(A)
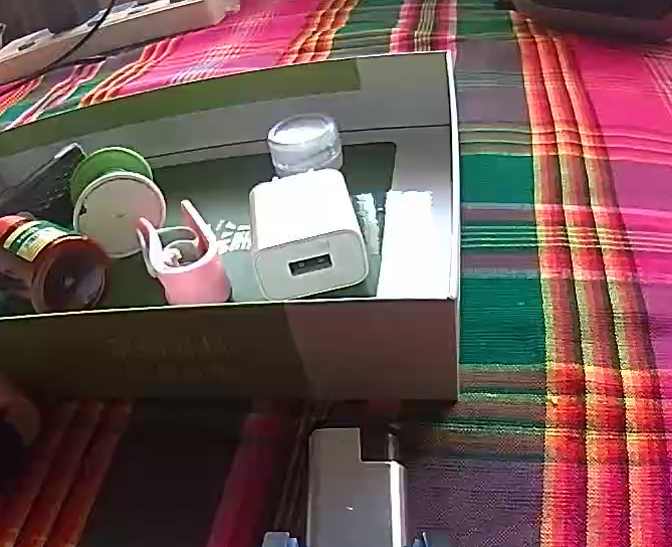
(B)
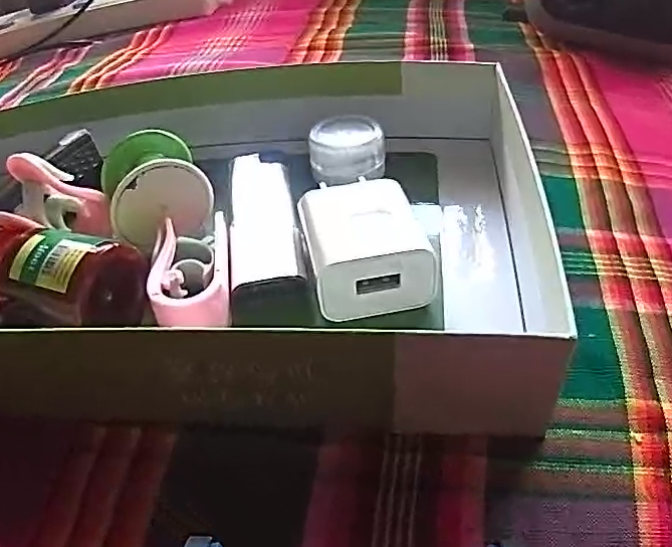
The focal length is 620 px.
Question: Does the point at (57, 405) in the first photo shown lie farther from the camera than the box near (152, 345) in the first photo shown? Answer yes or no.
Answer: Yes

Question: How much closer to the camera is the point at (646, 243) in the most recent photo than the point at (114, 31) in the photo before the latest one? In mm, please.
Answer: 289 mm

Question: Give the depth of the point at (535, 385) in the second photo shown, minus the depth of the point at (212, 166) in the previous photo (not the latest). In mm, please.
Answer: -141 mm

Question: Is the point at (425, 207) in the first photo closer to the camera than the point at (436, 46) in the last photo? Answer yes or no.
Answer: Yes

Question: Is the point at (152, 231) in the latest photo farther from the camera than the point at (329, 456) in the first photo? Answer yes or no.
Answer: Yes

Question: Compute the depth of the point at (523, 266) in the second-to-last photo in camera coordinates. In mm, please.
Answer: 188 mm

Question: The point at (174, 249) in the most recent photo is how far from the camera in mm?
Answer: 183 mm

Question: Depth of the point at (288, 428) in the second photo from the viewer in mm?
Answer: 149 mm

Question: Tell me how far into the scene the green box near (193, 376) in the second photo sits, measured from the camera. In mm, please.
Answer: 136 mm

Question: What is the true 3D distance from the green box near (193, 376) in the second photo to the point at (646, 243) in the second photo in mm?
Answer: 158 mm

